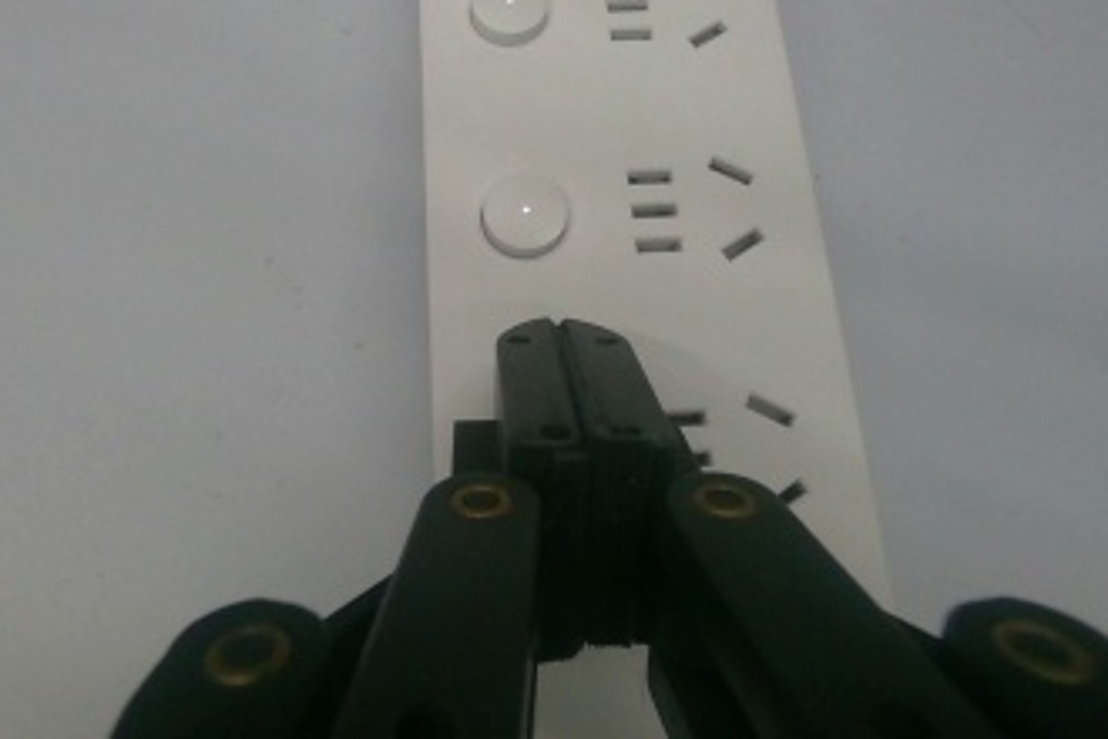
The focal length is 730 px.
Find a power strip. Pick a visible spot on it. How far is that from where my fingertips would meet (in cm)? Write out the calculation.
Where the fingertips would meet: at (533, 378), depth ≈ 11.2 cm
Power strip: at (622, 209), depth ≈ 12.8 cm
Ahead = object depth − fingertip depth = 12.8 − 11.2 = 1.6 cm
Right of the fingertips ≈ 1.7 cm
Down from the fingertips ≈ -2.9 cm
Distance = √(ahead² + right² + down²) = √(1.6² + 1.7² + (-2.9)²) = 3.7 cm
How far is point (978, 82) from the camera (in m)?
0.17
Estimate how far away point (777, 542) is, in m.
0.06
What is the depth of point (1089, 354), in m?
0.15
